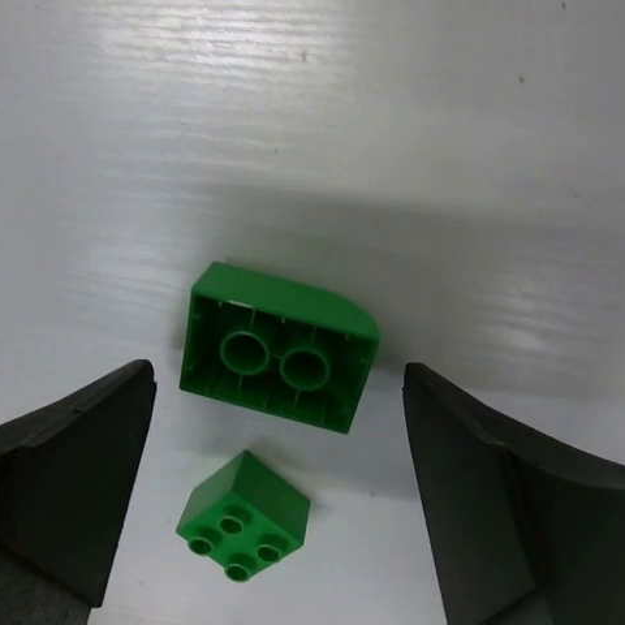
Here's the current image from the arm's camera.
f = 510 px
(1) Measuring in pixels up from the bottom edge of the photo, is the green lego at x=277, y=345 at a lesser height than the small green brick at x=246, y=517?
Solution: No
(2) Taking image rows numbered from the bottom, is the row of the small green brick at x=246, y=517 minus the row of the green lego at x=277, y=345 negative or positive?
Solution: Negative
